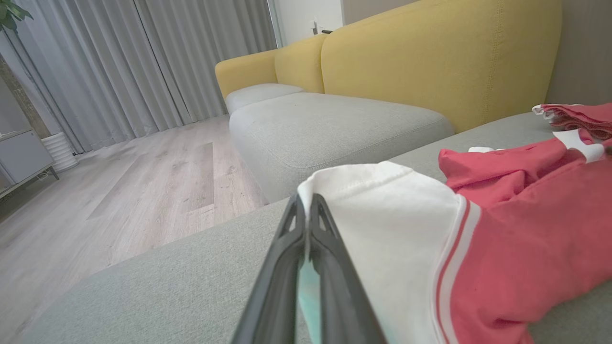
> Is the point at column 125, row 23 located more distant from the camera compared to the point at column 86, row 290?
yep
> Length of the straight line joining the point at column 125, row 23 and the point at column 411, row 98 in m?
3.49m
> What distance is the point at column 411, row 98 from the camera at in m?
0.88m
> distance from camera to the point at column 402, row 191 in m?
0.13m
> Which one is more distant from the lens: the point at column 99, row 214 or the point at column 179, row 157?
the point at column 179, row 157
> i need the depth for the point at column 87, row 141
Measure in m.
2.97m
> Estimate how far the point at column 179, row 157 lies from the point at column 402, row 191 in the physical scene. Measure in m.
2.16m
